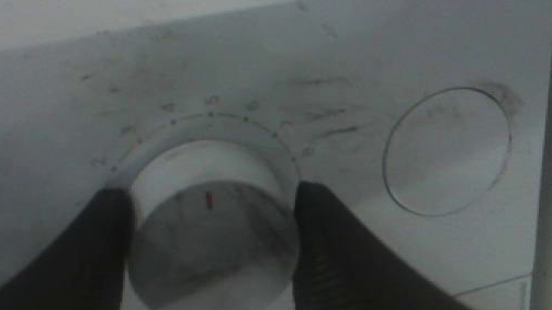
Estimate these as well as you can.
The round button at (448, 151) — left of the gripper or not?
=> no
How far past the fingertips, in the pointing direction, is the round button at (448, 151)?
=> 2.0 centimeters
